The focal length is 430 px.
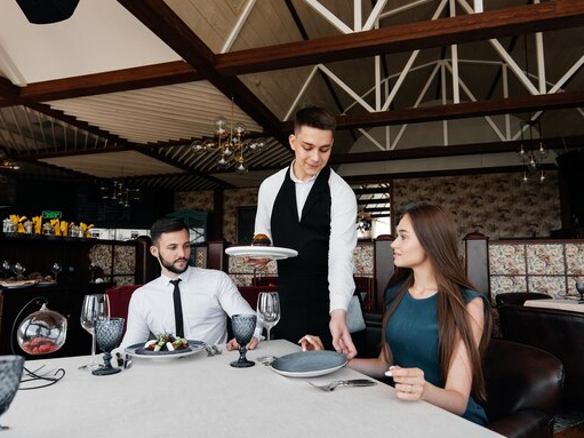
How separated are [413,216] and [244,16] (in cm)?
442

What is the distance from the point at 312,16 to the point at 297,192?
5.11 meters

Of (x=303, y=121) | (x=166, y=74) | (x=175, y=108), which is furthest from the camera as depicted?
(x=175, y=108)

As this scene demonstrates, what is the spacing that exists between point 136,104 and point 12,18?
171cm

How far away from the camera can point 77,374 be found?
4.04 ft

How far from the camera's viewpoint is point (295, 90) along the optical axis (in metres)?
7.30

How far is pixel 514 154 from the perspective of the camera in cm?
961

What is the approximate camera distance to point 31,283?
428 cm

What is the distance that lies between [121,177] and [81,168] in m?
1.04

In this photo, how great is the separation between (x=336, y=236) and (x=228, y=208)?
1053 centimetres

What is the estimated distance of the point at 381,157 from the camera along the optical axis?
9.01 m

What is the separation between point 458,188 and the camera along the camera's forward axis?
1043 cm

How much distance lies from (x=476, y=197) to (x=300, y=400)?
1036 cm

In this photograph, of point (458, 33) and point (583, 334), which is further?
point (458, 33)

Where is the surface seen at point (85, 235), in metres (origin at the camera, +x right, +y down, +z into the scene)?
(-2.74, 0.21, 5.84)

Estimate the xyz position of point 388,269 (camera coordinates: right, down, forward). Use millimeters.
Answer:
(1135, 594, 5060)

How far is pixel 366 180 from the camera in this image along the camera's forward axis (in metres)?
10.7

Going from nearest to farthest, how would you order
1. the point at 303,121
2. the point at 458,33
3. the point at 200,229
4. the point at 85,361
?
the point at 85,361
the point at 303,121
the point at 458,33
the point at 200,229

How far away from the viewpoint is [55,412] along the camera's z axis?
35.7 inches

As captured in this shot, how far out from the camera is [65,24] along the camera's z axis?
5143 mm

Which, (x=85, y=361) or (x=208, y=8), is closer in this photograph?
(x=85, y=361)

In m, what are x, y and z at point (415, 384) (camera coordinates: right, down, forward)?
(0.26, 0.34, 0.88)
